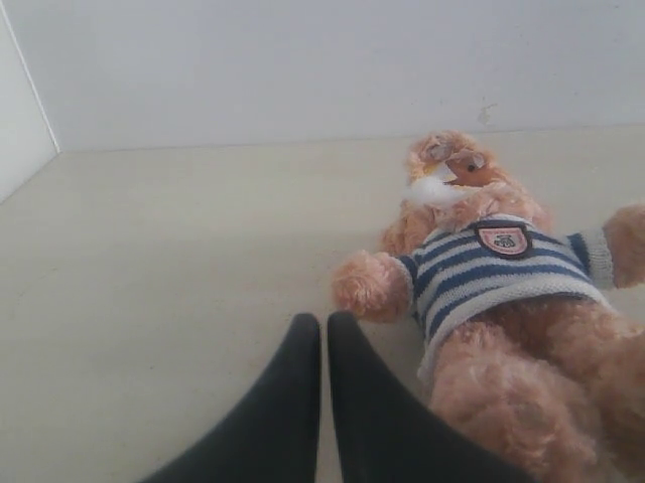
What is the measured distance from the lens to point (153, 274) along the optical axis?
455 millimetres

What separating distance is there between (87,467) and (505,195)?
1.014 ft

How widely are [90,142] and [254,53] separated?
0.905 ft

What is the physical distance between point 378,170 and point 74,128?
1.386ft

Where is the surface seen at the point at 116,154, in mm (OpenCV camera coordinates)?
(-286, -91, 700)

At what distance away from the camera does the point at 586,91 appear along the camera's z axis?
60.2cm

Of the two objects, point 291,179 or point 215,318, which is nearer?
point 215,318

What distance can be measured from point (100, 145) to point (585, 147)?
2.074ft

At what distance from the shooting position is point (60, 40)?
0.61 m

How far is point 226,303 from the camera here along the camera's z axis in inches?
16.25

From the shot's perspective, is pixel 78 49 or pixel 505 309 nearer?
pixel 505 309

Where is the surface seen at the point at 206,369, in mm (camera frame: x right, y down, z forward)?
(-81, 107, 353)

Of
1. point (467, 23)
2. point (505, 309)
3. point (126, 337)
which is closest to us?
point (505, 309)

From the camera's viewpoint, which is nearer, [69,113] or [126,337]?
[126,337]

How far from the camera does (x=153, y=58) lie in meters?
0.62

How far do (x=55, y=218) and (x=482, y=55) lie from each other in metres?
0.52

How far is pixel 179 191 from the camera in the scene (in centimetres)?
59.1

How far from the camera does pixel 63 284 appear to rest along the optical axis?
0.45 m

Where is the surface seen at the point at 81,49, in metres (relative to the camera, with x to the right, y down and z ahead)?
(-0.295, -0.209, 0.617)

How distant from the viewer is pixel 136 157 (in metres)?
0.68

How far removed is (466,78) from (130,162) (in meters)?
0.45

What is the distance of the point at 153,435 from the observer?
12.25 inches

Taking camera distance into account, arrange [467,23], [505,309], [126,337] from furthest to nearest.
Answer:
[467,23], [126,337], [505,309]
